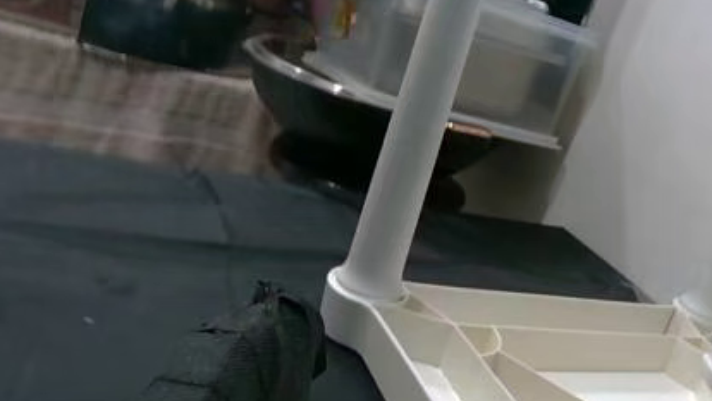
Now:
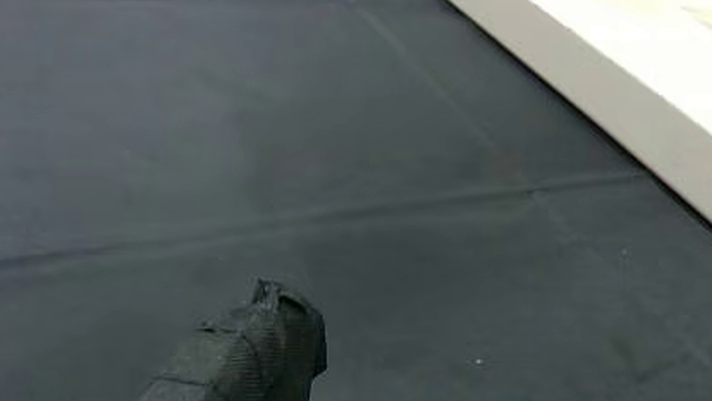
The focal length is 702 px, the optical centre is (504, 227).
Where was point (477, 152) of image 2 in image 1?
out of view
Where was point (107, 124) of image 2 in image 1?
out of view
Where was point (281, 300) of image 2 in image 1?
on the gripper
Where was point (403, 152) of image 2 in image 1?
out of view
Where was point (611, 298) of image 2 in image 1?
out of view
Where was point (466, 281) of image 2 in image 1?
out of view
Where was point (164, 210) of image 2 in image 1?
out of view
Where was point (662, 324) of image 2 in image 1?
out of view
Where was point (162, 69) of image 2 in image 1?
out of view
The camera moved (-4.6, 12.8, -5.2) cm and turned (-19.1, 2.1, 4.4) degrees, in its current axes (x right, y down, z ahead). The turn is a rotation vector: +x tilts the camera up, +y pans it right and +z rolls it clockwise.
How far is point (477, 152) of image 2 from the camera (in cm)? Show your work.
Match in image 1: out of view, so can't triangulate
Estimated depth ≈ 32.7 cm
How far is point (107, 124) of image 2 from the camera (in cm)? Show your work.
Match in image 1: out of view, so can't triangulate
Estimated depth ≈ 26.5 cm
